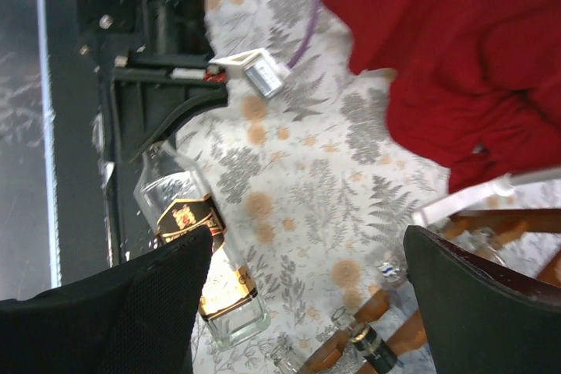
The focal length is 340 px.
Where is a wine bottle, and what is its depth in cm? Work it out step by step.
Location: (174, 198)
Opposite edges: (148, 150), (253, 335)
Size in pixels = √((253 − 148)² + (335 − 150)²) = 213 px
Real size ≈ 22.0 cm
Depth = focal length × real size / size in pixels = 340 × 22.0 / 213 = 35.1 cm
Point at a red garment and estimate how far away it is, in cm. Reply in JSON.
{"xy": [516, 81], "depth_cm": 49.0}
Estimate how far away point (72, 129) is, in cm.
44.8
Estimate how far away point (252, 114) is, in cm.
51.0
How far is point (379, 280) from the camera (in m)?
0.538
